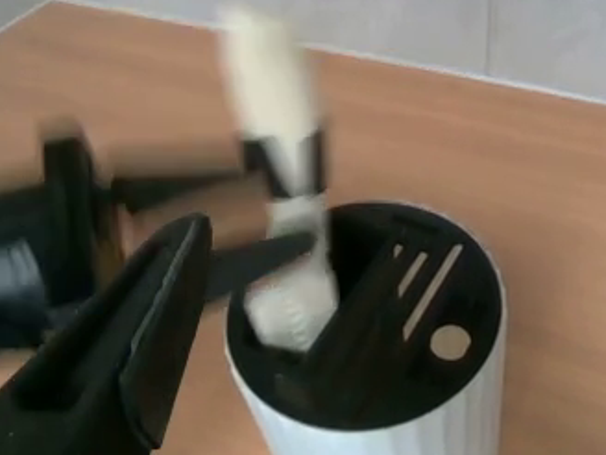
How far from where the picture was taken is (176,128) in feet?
2.78

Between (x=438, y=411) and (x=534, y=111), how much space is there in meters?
0.50

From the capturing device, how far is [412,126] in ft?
2.40

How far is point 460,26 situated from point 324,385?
0.53m

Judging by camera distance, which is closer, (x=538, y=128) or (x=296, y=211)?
(x=296, y=211)

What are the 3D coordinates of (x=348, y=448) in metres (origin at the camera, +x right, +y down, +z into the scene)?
(0.022, 0.108, 0.291)

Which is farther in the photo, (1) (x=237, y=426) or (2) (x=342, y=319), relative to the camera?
(1) (x=237, y=426)

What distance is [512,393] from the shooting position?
1.526 feet

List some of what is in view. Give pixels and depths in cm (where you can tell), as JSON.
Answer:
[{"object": "holder", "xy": [383, 452], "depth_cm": 29.2}, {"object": "utensil", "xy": [270, 82]}]

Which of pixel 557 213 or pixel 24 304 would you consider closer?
pixel 24 304

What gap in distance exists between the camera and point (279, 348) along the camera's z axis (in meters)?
0.32

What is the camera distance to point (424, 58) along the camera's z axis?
73.9cm

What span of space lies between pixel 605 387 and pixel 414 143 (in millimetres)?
365

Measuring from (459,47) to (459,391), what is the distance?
20.57 inches

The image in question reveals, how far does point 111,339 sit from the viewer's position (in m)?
0.10

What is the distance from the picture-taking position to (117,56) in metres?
1.00

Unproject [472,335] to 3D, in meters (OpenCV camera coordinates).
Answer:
(0.086, 0.055, 0.295)

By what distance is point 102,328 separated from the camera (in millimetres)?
98
